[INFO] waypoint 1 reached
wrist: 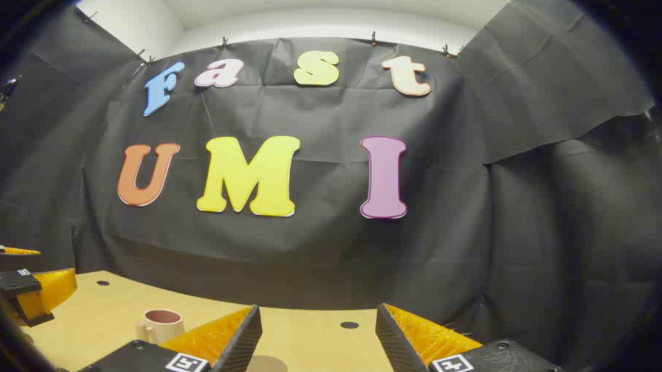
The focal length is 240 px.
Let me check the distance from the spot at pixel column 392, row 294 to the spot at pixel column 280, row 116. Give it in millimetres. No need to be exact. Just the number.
863
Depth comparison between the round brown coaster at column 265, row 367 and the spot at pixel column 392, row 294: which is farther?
spot at pixel column 392, row 294
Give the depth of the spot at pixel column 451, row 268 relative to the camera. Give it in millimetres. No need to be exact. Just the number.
674
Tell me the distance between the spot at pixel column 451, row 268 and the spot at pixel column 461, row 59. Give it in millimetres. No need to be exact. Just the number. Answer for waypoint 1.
1222
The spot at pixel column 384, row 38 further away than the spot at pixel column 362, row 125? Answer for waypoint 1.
yes
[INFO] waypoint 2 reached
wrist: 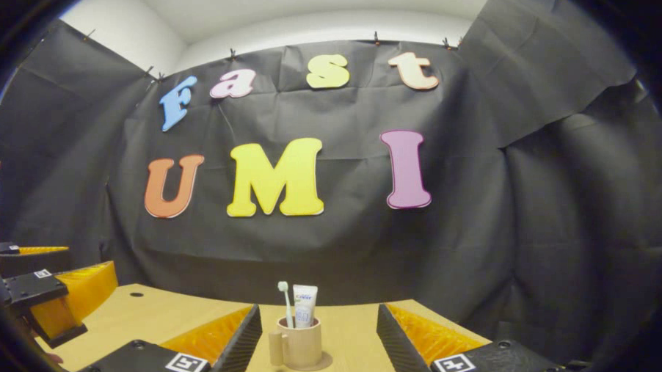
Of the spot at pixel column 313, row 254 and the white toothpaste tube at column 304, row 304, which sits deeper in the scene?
spot at pixel column 313, row 254
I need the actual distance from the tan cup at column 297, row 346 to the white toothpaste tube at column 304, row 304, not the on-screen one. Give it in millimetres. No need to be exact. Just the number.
86
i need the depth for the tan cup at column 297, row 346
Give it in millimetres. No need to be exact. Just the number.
293
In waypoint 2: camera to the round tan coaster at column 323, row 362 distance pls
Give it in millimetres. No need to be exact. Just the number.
312
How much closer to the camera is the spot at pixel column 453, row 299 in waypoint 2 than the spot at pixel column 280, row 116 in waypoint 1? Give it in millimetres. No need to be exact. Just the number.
278
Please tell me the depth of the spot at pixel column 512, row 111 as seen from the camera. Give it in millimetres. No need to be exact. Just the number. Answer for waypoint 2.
688
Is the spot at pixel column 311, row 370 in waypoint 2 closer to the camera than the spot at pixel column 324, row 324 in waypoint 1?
yes
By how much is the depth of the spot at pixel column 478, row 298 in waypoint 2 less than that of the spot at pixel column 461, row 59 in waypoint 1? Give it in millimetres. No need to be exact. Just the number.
396
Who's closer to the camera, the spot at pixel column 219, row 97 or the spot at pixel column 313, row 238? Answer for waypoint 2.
spot at pixel column 313, row 238
